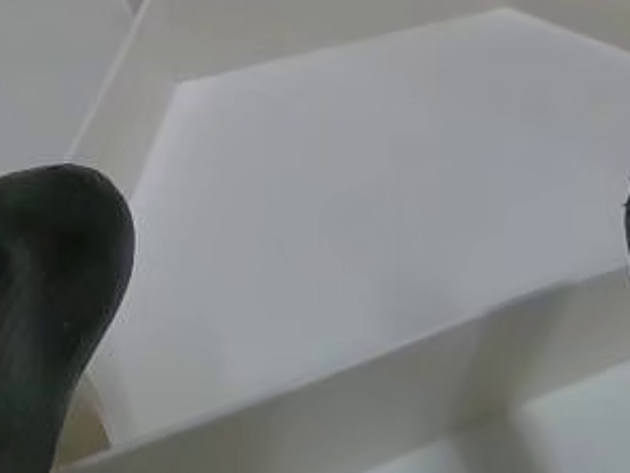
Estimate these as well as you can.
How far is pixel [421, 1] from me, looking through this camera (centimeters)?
19.8 cm.

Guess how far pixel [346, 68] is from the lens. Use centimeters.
18.8 cm.

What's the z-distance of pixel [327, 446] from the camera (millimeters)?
122 mm.

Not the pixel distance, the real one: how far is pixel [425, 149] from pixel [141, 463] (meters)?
0.091 m.

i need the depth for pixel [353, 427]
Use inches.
4.8 in.

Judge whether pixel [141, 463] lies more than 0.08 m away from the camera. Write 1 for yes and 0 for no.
1

